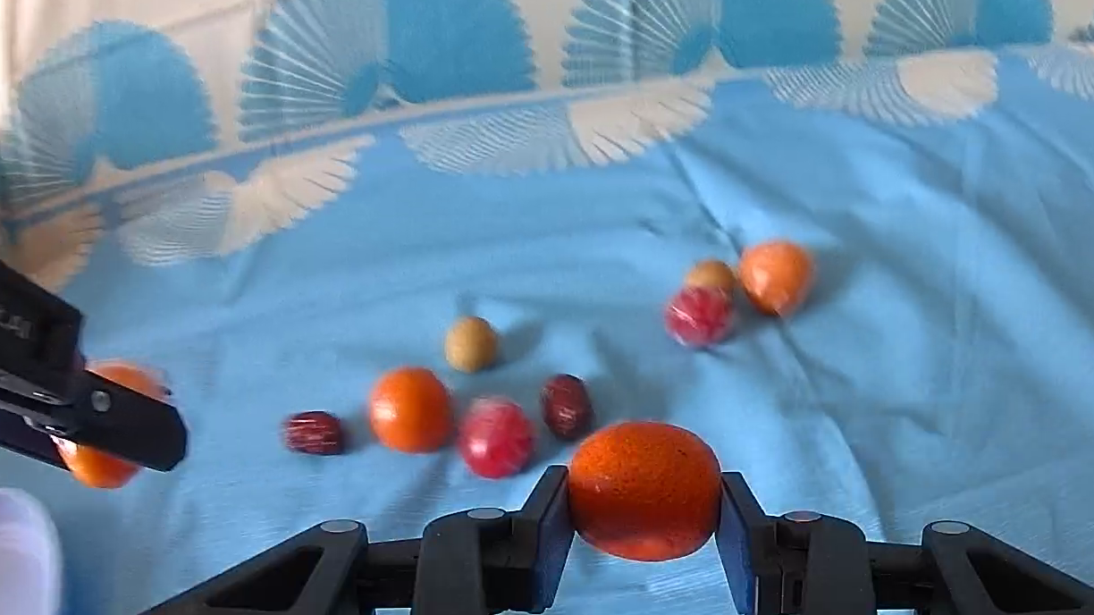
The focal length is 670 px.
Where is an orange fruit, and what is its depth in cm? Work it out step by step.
Pixel: (643, 486)
Edges: (568, 491), (719, 491)
Apparent size = 719 − 568 = 151 px
True size ≈ 2.9 cm
Depth = focal length × true size / apparent size = 670 × 2.9 / 151 = 12.9 cm
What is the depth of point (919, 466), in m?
0.240
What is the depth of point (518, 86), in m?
0.538
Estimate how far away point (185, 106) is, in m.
0.462
